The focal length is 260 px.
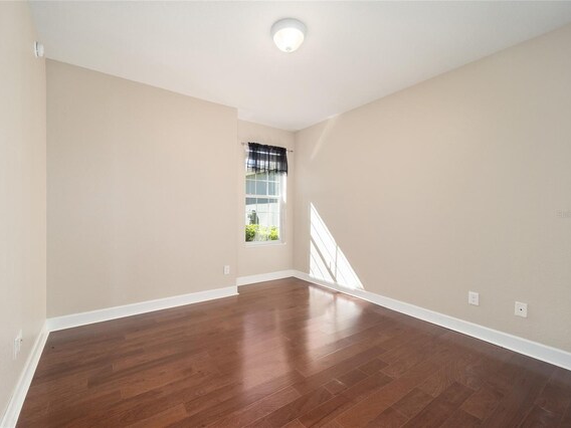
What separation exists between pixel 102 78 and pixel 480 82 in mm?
3857

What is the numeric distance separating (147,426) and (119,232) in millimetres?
2036

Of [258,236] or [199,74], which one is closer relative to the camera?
[199,74]

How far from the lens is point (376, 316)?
10.1 feet

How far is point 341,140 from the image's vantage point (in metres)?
4.00

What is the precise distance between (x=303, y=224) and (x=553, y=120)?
3.23 meters

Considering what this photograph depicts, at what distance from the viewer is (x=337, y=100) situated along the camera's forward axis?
11.6 ft

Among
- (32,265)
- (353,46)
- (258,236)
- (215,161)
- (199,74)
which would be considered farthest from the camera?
(258,236)

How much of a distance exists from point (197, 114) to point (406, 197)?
9.34 feet

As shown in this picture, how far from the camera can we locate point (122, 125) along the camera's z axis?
9.27ft

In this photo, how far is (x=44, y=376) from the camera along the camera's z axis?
70.5 inches

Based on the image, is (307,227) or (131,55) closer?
(131,55)

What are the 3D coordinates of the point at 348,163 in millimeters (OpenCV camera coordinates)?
(909, -748, 3891)

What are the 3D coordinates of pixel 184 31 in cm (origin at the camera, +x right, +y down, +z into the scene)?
(-85, -152, 212)

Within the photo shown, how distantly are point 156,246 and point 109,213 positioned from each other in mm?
633

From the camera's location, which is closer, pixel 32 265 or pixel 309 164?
pixel 32 265

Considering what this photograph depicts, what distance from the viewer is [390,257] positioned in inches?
132

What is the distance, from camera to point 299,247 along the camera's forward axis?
4763 mm

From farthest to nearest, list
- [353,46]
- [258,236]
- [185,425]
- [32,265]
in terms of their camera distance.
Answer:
1. [258,236]
2. [353,46]
3. [32,265]
4. [185,425]

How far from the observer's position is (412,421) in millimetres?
1555

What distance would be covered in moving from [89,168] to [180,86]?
1.39 metres

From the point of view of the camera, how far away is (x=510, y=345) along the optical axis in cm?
242

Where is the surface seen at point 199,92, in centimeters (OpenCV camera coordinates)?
(-110, -153, 323)
